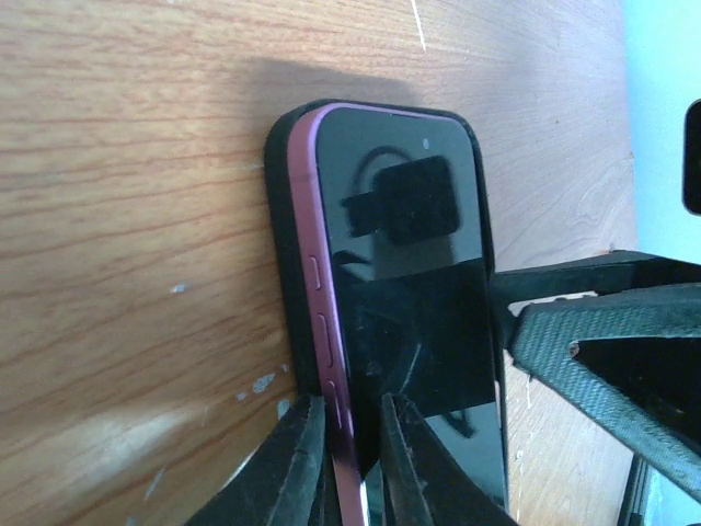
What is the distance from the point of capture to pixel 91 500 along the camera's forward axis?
0.07 meters

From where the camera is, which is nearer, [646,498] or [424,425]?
[424,425]

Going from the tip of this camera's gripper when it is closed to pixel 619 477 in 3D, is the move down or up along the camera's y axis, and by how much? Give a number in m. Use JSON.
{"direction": "down", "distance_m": 0.179}

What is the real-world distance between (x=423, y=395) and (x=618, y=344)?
0.08m

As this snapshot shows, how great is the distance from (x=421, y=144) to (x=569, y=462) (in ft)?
0.90

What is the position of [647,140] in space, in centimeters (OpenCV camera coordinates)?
(38.2, -15.7, 53.8)

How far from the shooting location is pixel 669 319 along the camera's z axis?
0.11 metres

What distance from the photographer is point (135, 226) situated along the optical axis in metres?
0.07

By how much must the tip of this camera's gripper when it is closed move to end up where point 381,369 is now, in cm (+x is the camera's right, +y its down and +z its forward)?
(0.6, -1.1, 0.2)

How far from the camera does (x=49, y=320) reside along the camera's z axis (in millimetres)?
65

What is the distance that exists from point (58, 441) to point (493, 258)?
5.06 inches

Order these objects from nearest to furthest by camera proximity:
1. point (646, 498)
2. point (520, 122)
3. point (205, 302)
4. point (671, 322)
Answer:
point (205, 302) → point (671, 322) → point (520, 122) → point (646, 498)

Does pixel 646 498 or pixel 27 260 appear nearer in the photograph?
pixel 27 260

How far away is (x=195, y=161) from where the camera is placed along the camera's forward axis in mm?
84

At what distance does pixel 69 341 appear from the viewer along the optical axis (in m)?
0.07

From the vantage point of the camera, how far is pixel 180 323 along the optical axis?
81 mm

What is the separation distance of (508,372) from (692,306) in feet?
0.35

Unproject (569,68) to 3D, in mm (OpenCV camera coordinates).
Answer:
(158, -139, 302)

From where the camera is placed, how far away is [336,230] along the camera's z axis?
87mm

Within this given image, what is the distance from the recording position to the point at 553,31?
275 millimetres

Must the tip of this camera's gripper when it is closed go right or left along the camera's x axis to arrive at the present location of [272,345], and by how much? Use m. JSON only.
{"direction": "left", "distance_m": 0.018}

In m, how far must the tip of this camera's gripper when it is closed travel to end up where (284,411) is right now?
0.02

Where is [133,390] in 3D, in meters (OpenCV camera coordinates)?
(-0.037, 0.022, 0.074)

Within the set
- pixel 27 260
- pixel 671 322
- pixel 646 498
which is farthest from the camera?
pixel 646 498

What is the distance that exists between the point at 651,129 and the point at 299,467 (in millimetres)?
640

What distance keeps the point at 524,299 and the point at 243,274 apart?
102mm

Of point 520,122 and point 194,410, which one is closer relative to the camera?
point 194,410
